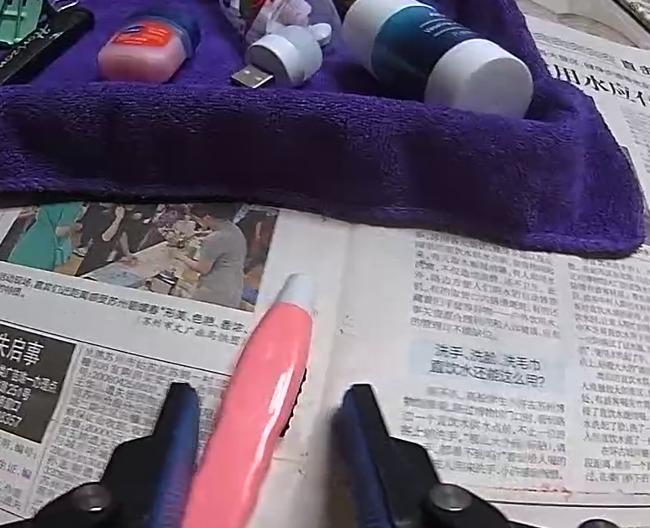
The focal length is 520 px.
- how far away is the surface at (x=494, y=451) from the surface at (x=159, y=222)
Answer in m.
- Approximately 0.119 m.
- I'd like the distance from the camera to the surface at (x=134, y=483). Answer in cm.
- Approximately 8.0 cm.
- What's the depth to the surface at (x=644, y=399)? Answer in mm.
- Approximately 137 mm.
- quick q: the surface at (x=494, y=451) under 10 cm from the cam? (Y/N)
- N.
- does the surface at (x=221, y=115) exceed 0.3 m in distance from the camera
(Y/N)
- N.
